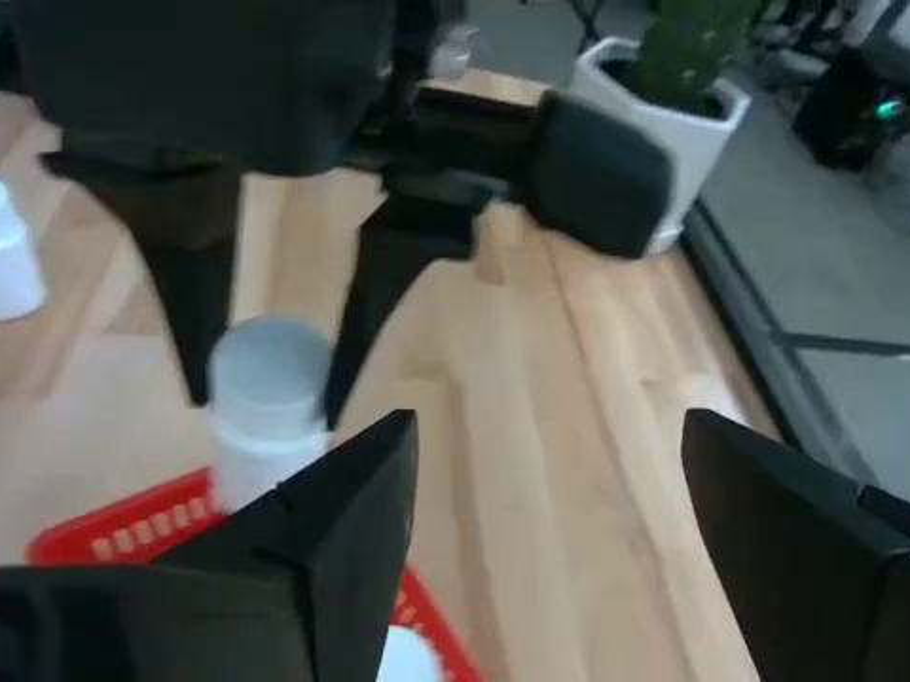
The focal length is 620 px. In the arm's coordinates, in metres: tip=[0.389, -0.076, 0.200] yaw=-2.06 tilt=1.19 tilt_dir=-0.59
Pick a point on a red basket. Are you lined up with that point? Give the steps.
Red basket: pixel (133, 529)
Where the gripper would land if it went straight down: below the picture
Offset right in the picture ≈ -0.123 m
Offset up in the picture ≈ 0.056 m
Picture right, in the arm's axes = (cos(yaw), sin(yaw)) = (cos(-2.06), sin(-2.06)) = (-0.470, -0.883)
Picture up, in the arm's axes = (-sin(yaw), cos(yaw)) = (0.883, -0.470)
Move = offset right × picture right + offset up × picture up = -0.123 × (-0.470, -0.883) + 0.056 × (0.883, -0.470) = (0.107, 0.082) m
Target = tip + move = (0.389, -0.076) + (0.107, 0.082) = (0.496, 0.006) m
Length of the move = √(0.107² + 0.082²) = 0.135 m
Lined up (within 0.02 m)? 0.135 ≥ 0.02, so no
